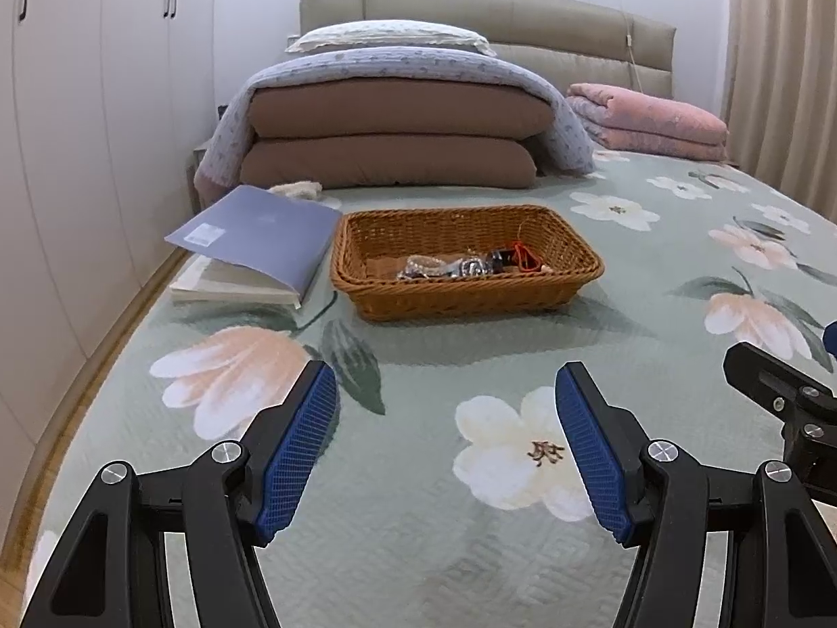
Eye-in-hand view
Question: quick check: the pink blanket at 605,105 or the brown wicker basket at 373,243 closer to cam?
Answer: brown wicker basket

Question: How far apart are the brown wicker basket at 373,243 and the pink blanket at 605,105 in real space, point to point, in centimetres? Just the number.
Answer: 123.0

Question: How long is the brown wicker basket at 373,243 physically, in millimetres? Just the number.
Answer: 288

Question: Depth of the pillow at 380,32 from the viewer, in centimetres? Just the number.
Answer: 125.9

